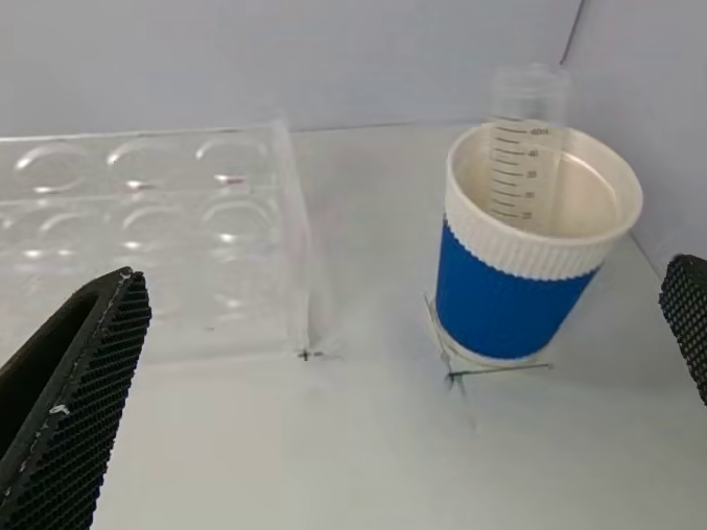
Depth of the empty tube at [527, 141] from the viewer? Reply in plain English.
Answer:
Looking through the camera, the empty tube at [527, 141] is about 11.8 inches away.
Could you estimate how far the blue cup at [532, 240] is from the camera? Reply in plain English.
Answer:
The depth of the blue cup at [532, 240] is 9.7 inches.
Depth of the point at [658, 20] from the viewer? Reply in plain English.
Answer:
From the viewpoint of this photo, the point at [658, 20] is 13.8 inches away.
The point at [86, 85] and the point at [675, 448]: which is further from the camera? Reply in plain English.
Answer:
Depth comparison of the point at [86, 85] and the point at [675, 448]: the farther is the point at [86, 85].
